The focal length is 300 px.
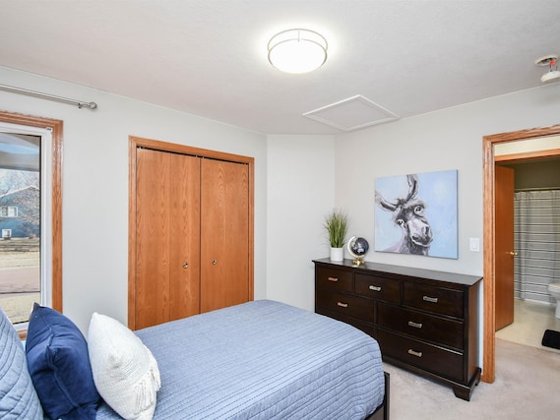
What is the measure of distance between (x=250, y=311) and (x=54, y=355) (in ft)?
4.76

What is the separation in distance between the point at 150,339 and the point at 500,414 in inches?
100

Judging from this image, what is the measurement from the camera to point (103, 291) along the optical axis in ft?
8.36

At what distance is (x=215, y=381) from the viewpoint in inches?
55.8

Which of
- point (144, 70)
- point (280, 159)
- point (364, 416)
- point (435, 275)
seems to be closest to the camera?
point (364, 416)

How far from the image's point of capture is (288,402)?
138cm

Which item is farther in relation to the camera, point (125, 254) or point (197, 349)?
point (125, 254)

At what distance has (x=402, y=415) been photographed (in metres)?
2.18

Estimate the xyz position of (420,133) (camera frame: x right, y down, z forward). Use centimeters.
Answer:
(146, -79, 304)

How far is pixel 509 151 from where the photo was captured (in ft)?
12.1

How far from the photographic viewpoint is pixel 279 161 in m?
3.80

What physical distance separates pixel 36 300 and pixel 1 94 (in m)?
1.50

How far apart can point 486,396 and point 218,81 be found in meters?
3.31

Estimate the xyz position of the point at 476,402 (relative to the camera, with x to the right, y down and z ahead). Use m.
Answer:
(1.56, 1.52, 2.31)

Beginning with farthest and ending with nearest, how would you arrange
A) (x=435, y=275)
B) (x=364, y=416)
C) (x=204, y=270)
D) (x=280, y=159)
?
(x=280, y=159)
(x=204, y=270)
(x=435, y=275)
(x=364, y=416)

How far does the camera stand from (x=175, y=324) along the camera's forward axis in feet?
7.02

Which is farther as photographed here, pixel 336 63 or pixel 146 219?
pixel 146 219

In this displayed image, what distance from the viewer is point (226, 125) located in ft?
11.2

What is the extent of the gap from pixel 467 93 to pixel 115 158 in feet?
10.1

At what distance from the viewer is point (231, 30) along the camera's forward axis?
1682mm

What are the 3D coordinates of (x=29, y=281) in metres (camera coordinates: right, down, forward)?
(-1.88, 0.54, 2.32)

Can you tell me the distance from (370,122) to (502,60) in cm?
142

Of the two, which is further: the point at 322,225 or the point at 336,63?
the point at 322,225
